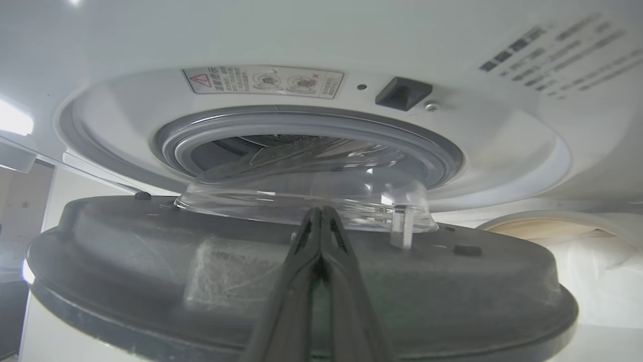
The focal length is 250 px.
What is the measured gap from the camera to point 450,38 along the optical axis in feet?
0.274

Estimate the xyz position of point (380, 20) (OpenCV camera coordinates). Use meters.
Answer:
(0.019, -0.053, 0.082)

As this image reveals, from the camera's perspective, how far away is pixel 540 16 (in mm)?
70

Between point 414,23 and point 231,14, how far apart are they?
0.209 feet

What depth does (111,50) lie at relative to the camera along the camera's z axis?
11.5 centimetres

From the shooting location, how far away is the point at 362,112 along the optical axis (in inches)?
5.16

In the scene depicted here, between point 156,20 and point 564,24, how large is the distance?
0.139m

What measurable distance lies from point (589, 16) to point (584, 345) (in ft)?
1.458

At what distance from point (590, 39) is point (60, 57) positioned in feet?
0.737

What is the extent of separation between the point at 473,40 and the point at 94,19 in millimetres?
147

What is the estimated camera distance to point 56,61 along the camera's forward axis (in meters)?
0.128

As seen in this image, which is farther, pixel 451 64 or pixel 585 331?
pixel 585 331

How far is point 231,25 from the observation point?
9.4cm

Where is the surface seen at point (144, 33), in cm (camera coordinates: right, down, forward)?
(-7.5, -6.2, 10.3)

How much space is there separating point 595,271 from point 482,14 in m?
0.431

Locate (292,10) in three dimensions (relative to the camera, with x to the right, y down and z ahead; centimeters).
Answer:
(-1.0, -5.7, 8.3)

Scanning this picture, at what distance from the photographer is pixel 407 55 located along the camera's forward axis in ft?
0.306

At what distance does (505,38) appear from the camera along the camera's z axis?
7.9 cm

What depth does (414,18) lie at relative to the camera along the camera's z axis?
7.9 centimetres
